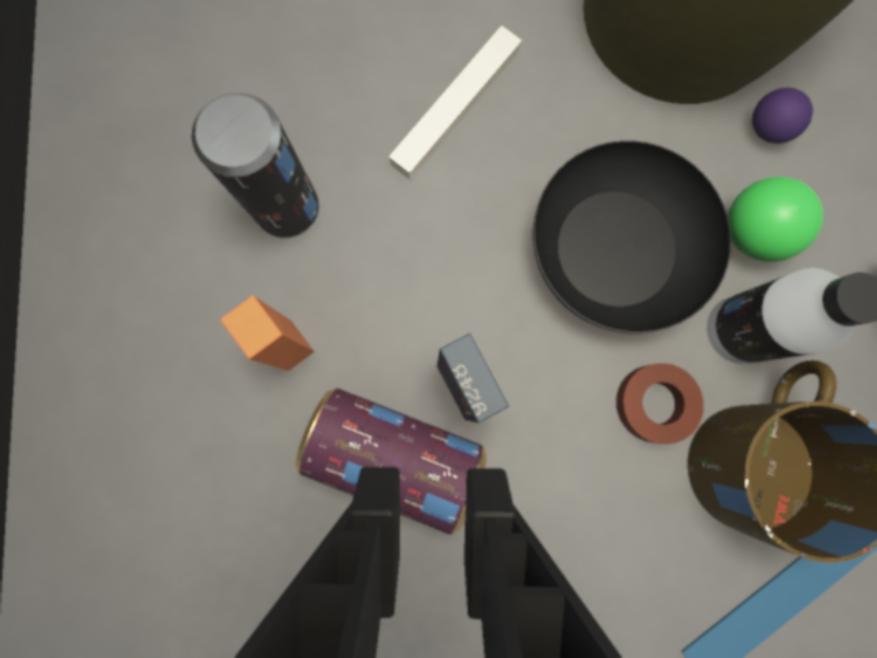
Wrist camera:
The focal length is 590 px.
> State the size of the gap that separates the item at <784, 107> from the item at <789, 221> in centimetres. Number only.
4.0
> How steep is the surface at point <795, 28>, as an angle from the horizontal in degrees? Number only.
89
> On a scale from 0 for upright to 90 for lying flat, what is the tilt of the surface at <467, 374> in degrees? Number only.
90
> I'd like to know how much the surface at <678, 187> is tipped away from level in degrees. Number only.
52
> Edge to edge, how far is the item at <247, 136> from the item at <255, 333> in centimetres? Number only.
6.7
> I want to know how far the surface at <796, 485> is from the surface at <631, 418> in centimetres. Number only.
14.0
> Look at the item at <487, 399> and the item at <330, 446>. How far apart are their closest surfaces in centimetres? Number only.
1.2
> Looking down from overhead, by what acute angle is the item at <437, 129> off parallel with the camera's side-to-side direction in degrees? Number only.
51
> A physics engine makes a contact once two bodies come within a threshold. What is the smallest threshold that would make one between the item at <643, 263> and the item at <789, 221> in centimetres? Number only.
0.8
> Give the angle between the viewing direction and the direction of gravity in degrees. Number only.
8
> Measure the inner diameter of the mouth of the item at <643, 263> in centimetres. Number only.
14.6
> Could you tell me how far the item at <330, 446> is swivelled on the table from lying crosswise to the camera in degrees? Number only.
21
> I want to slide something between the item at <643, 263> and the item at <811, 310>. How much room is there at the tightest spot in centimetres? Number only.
1.7
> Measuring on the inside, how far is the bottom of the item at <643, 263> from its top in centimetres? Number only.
3.7
